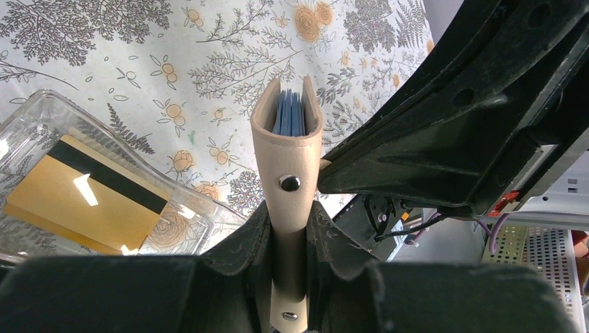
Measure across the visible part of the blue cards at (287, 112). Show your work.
Physical size: about 1.0 cm
Opposite edges: (277, 110), (304, 115)
Size in pixels = sqrt((304 - 277)^2 + (115 - 110)^2) = 27 px
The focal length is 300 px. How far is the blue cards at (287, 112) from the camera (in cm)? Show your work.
Depth = focal length * physical size / size in pixels = 300 * 1.0 / 27 = 11.1 cm
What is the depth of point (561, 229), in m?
0.686
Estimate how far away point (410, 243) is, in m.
0.516
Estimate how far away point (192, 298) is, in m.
0.034
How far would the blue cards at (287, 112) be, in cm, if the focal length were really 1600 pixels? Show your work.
Depth = focal length * physical size / size in pixels = 1600 * 1.0 / 27 = 59.3 cm
